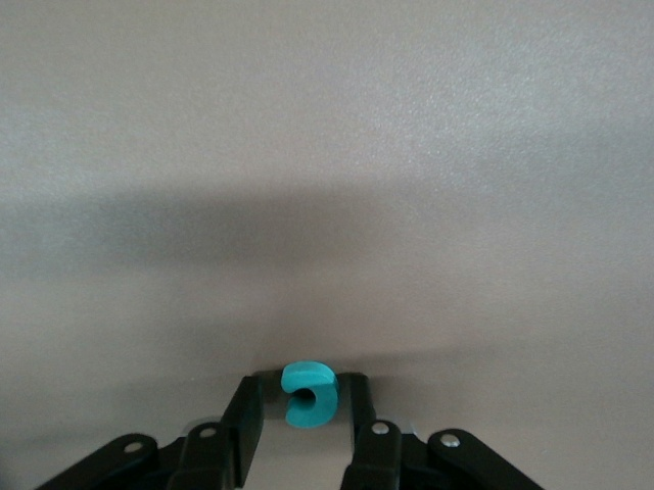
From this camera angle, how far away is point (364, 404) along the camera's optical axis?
0.439ft

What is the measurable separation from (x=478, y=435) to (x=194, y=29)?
0.189 meters

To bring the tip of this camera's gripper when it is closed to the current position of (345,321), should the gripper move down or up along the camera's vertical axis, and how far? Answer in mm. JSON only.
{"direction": "up", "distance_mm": 34}

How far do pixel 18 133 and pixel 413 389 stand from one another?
17.8 centimetres

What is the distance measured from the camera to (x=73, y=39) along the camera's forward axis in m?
0.137

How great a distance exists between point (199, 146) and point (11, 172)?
0.072m

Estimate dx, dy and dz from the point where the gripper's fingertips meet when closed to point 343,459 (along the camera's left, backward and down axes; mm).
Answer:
(-16, -1, 26)

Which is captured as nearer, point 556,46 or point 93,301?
point 556,46

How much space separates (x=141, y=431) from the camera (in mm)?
165

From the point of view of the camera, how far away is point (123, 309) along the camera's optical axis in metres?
0.155

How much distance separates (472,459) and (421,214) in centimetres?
8.1

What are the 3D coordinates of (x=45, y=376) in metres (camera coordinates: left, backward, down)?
(0.117, -0.161, 0.052)

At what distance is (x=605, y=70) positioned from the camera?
0.135 meters

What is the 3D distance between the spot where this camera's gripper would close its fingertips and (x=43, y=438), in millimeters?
112

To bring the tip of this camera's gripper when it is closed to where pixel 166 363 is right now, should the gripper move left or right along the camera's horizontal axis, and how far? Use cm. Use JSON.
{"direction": "left", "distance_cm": 5.6}

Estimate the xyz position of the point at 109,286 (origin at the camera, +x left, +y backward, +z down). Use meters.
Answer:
(0.086, -0.153, 0.014)

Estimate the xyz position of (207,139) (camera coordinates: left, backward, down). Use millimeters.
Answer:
(44, -142, -40)

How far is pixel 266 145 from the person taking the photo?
14.2cm

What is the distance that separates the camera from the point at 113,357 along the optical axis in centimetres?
15.9

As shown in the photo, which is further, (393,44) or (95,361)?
(95,361)

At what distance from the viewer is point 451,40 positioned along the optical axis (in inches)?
5.30

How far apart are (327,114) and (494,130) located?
59 millimetres

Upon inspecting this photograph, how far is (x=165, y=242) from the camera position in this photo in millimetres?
150

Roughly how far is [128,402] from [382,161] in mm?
141
